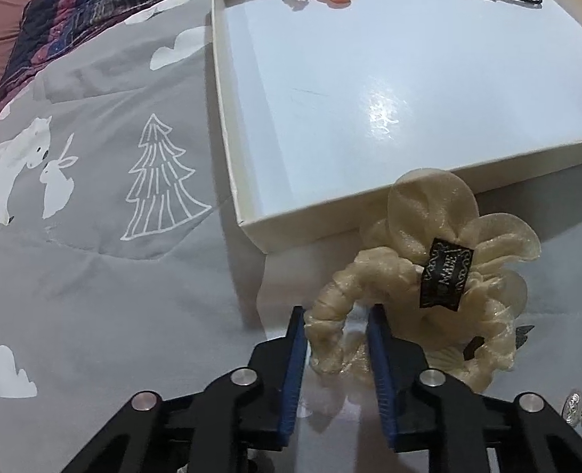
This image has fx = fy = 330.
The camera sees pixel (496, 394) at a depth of 10.4 centimeters.
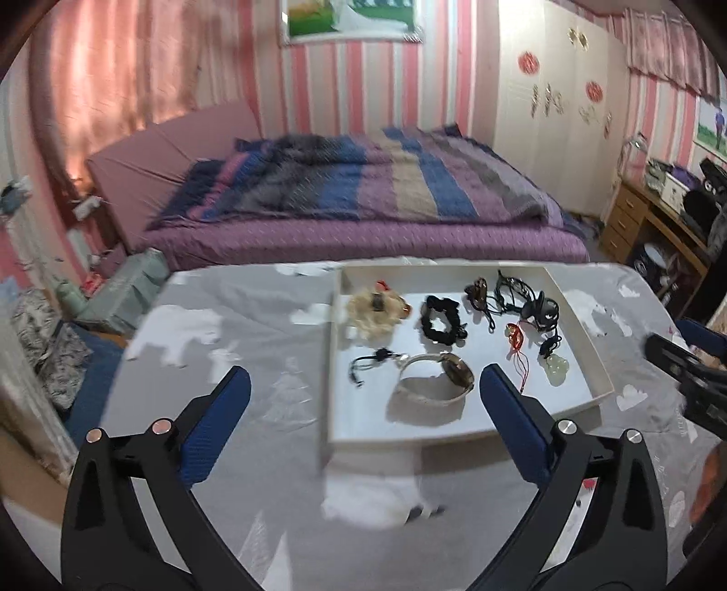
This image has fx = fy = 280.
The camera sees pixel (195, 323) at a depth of 35.4 centimeters.
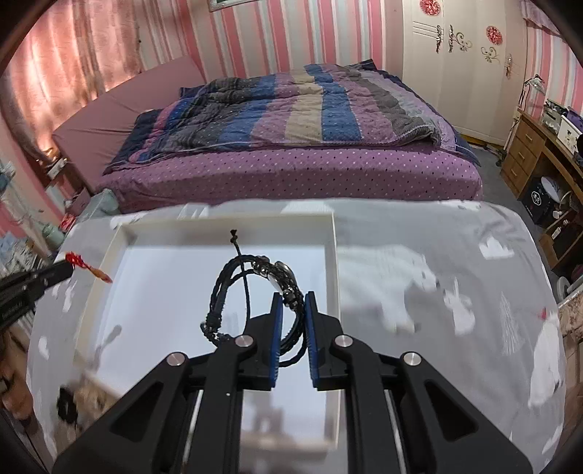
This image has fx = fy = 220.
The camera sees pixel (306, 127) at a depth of 90.2 centimeters.
